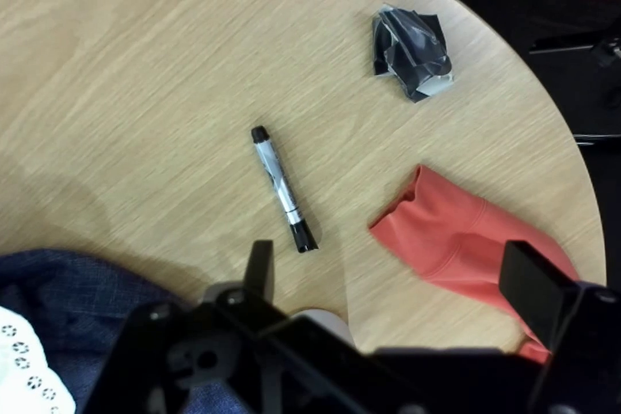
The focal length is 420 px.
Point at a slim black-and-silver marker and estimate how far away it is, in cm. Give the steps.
Position in the image: (279, 183)
Edge pixels: (255, 126), (309, 251)
Apparent span = √((309 − 255)² + (251 − 126)²) = 136 px
Actual span ≈ 13.3 cm
Distance from the camera = focal length × actual span ÷ apparent span = 420 × 13.3 ÷ 136 = 41.1 cm
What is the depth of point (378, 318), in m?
0.47
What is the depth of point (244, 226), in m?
0.42
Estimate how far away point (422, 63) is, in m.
0.35
